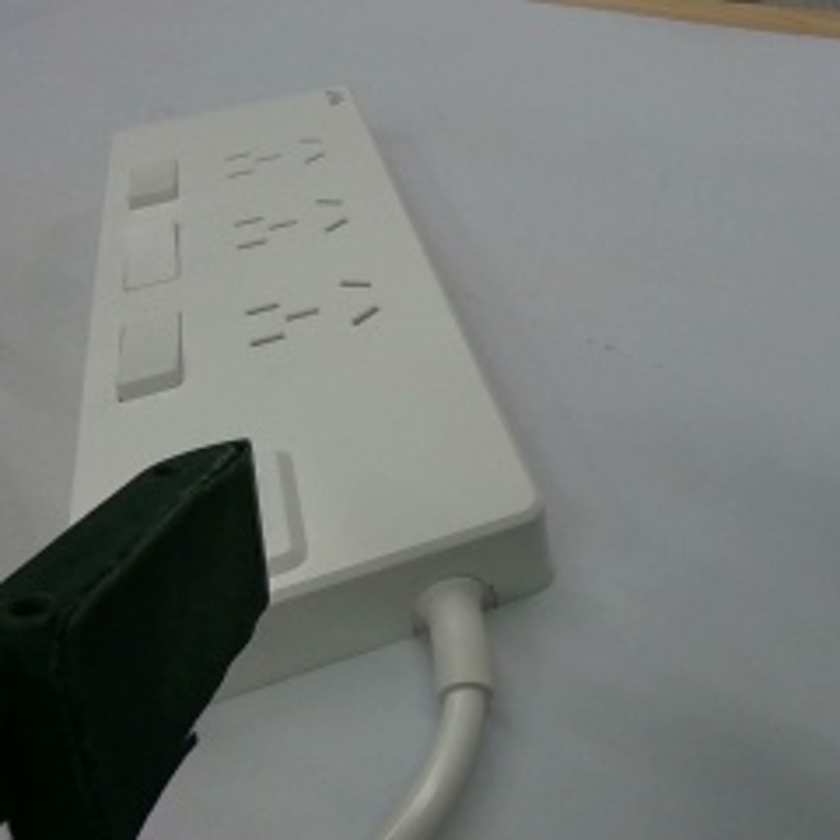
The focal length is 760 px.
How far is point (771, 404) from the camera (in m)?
0.185
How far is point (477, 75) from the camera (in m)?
0.340
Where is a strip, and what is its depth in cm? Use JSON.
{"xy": [302, 330], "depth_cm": 17.9}
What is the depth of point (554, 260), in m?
0.234
